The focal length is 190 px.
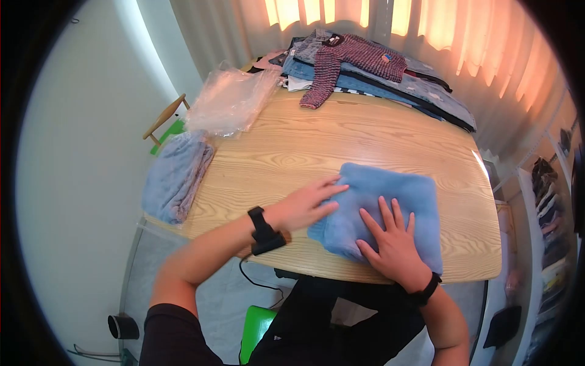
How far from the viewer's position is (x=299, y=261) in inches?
14.93

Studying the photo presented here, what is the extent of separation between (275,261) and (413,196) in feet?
1.085

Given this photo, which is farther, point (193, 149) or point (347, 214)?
point (193, 149)

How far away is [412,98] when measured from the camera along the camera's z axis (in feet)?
1.900

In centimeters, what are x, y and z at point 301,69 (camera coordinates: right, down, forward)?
(-0.5, -55.0, 72.5)

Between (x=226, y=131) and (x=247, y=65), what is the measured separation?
745 mm

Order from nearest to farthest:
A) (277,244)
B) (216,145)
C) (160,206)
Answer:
(277,244) → (160,206) → (216,145)

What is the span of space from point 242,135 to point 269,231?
0.389 meters

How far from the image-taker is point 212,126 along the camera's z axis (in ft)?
1.825

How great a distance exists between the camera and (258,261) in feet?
1.293

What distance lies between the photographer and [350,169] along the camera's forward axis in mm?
389

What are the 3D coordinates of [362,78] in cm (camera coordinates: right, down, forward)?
(24.6, -45.5, 63.7)

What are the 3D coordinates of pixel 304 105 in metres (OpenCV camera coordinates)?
(0.009, -0.302, 0.619)

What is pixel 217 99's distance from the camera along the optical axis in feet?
2.050

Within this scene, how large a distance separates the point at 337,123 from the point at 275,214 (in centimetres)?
39.1

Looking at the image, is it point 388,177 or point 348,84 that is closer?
point 388,177

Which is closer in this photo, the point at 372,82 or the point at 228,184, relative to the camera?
the point at 228,184

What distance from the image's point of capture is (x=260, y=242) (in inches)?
13.05

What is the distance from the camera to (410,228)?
33.3cm

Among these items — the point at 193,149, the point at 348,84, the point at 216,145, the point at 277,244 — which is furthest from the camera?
the point at 348,84

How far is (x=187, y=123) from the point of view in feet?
1.935

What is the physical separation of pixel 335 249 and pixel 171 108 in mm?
1236

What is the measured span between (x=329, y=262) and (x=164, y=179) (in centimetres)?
50.0
